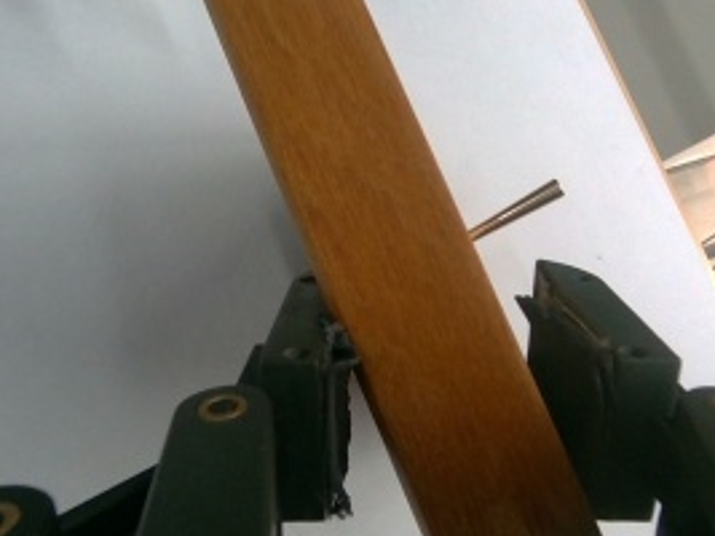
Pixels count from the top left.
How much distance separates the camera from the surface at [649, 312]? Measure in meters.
0.335
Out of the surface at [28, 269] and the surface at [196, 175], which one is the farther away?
surface at [196, 175]
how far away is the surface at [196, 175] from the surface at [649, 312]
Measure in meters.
0.270
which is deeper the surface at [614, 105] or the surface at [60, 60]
surface at [614, 105]
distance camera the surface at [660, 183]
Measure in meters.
0.404
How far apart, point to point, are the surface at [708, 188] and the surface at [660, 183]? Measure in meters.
2.033
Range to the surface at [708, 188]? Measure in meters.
2.099
